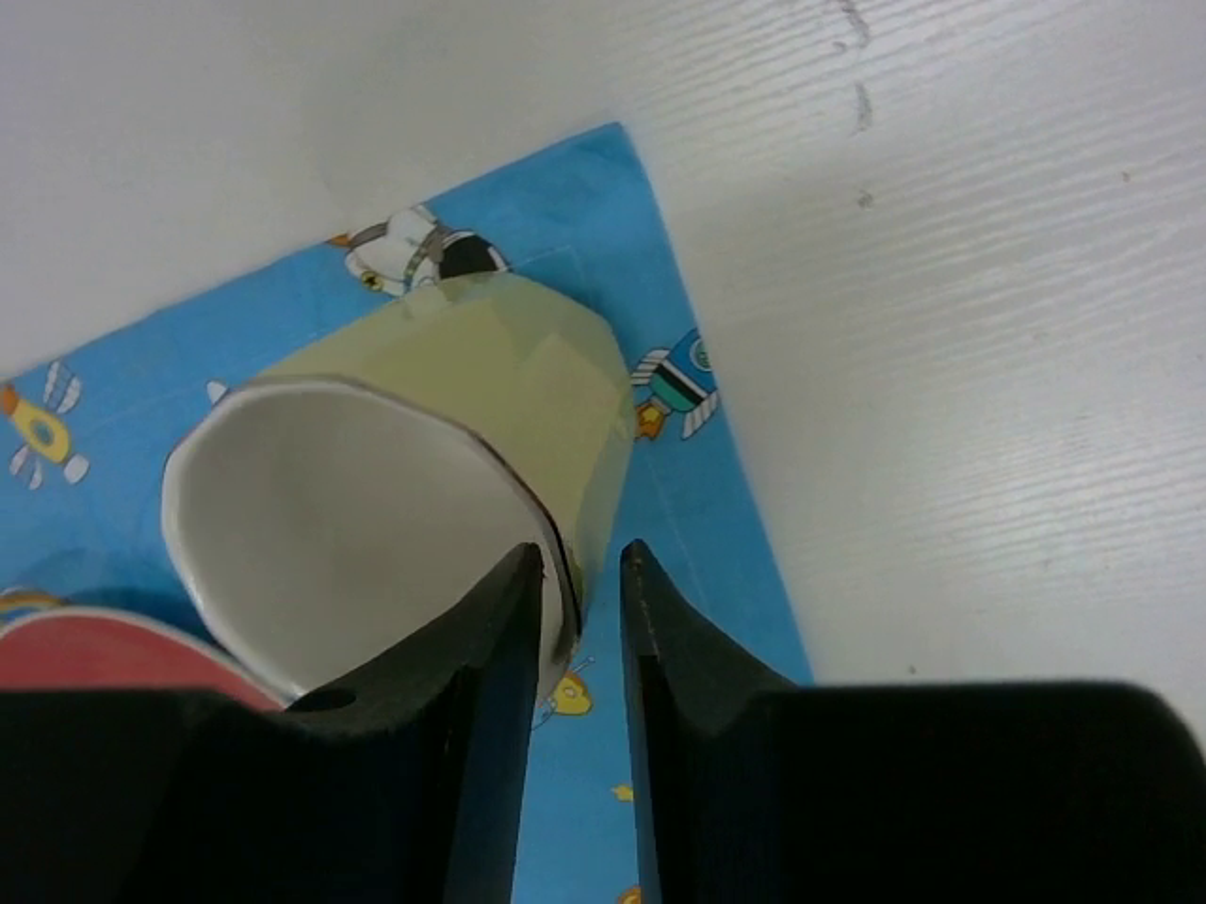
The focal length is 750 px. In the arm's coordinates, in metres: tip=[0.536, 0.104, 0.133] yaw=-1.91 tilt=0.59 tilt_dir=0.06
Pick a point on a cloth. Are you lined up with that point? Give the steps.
Cloth: pixel (568, 226)
Spot straight below the gripper: (580, 553)
Gap right in the image ≈ -0.030 m
Gap up in the image ≈ 0.059 m
Image right, in the arm's axes = (cos(yaw), sin(yaw)) = (cos(-1.91), sin(-1.91)) = (-0.333, -0.943)
Image up, in the arm's axes = (-sin(yaw), cos(yaw)) = (0.943, -0.333)
Move = gap right · image right + gap up · image up = -0.030 · (-0.333, -0.943) + 0.059 · (0.943, -0.333) = (0.066, 0.009) m
Goal = tip + move = (0.536, 0.104) + (0.066, 0.009) = (0.602, 0.113) m
Length of the move = √(0.066² + 0.009²) = 0.067 m
Lined up (within 0.02 m)? 0.067 ≥ 0.02, so no
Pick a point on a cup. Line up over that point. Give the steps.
Cup: pixel (417, 473)
Spot straight below the gripper: (580, 553)
Gap right in the image ≈ -0.052 m
Gap up in the image ≈ 0.003 m
Image right, in the arm's axes = (cos(yaw), sin(yaw)) = (cos(-1.91), sin(-1.91)) = (-0.333, -0.943)
Image up, in the arm's axes = (-sin(yaw), cos(yaw)) = (0.943, -0.333)
Move = gap right · image right + gap up · image up = -0.052 · (-0.333, -0.943) + 0.003 · (0.943, -0.333) = (0.020, 0.048) m
Goal = tip + move = (0.536, 0.104) + (0.020, 0.048) = (0.556, 0.152) m
Length of the move = √(0.020² + 0.048²) = 0.052 m
Lined up already (within 0.02 m)? 0.052 ≥ 0.02, so no
